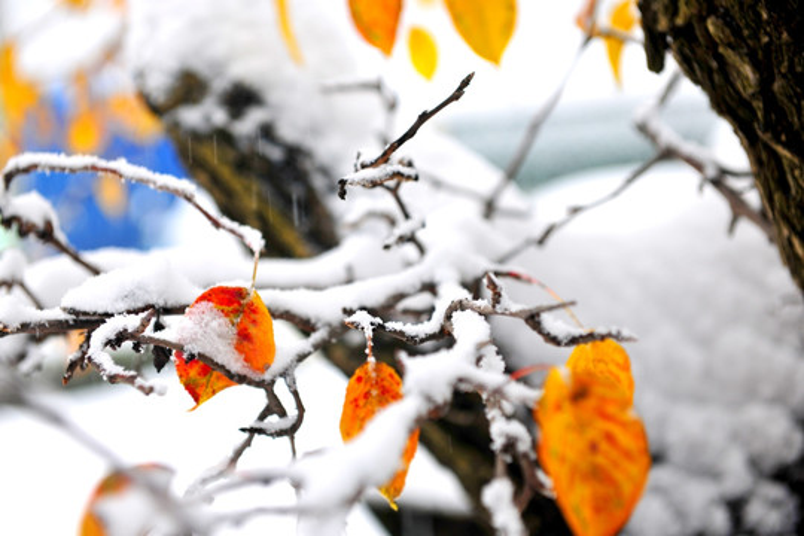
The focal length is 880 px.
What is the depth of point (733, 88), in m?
0.499
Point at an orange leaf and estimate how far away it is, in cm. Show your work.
Location: (368, 405)
Opposite edges: (364, 364), (395, 508)
Size in the image = sqrt((395 - 364)**2 + (508 - 364)**2) = 147 px
Real size ~ 7.0 cm
Distance from the camera = focal length * real size / size in the image = 880 * 7.0 / 147 = 41.9 cm
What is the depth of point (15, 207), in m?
0.494
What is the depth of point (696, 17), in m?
0.488
